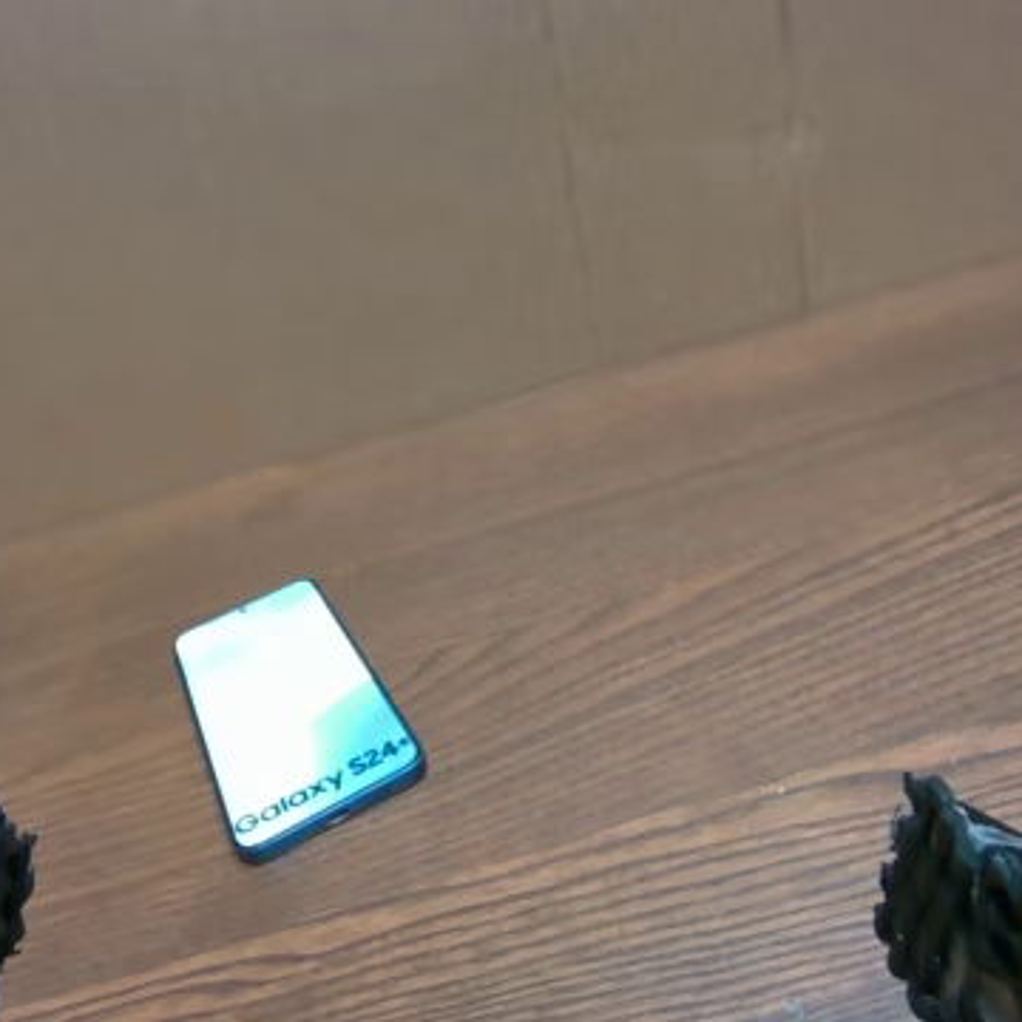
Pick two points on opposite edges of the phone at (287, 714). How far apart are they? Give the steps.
Actual size ≈ 7.4 cm
Edges: (208, 756), (372, 670)
Size in the image = √((372 − 208)² + (756 − 670)²) = 185 px
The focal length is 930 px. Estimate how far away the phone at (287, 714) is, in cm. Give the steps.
Distance from the camera = focal length × actual size ÷ size in the image = 930 × 7.4 ÷ 185 = 37.2 cm
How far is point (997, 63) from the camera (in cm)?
58.4
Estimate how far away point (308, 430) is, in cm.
62.5
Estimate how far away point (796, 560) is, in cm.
40.2
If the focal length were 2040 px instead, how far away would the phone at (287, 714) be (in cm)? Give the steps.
Distance from the camera = focal length × actual size ÷ size in the image = 2040 × 7.4 ÷ 185 = 81.6 cm
